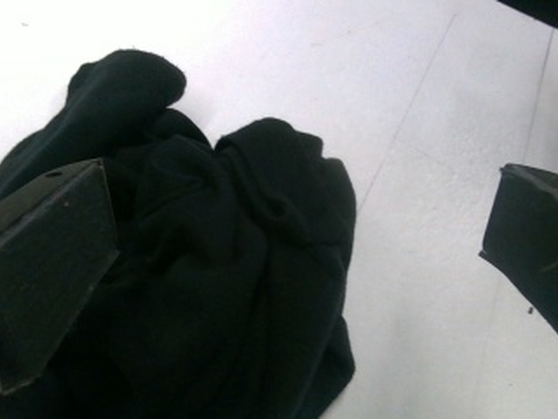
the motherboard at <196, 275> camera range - not in view
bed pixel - not in frame
crumpled black cloth (x, y) - <201, 262>
